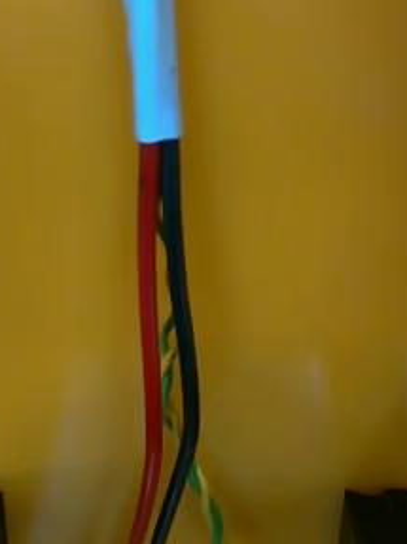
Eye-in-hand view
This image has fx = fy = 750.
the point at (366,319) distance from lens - 3.5 inches
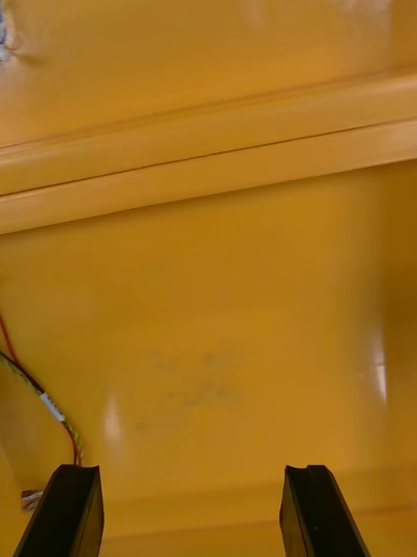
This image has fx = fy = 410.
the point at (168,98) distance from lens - 8.2 inches
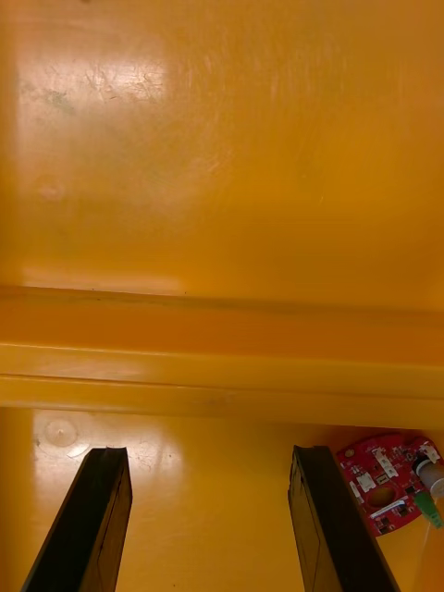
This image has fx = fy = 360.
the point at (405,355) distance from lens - 6.2 inches
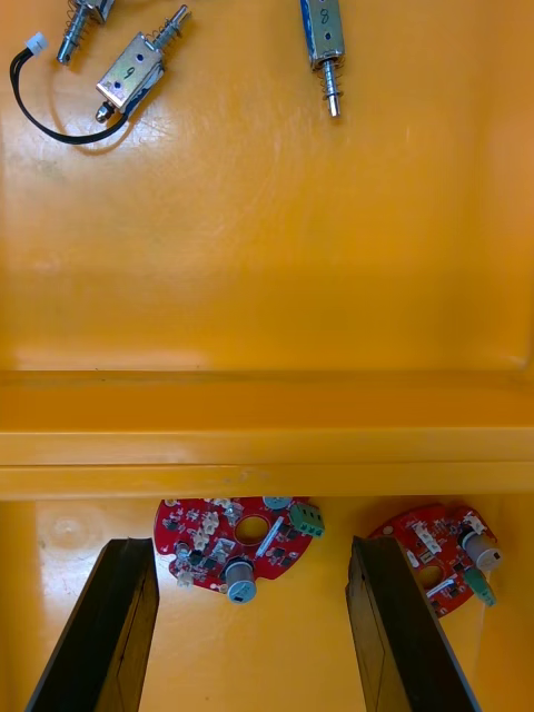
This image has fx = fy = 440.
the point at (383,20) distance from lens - 7.8 inches
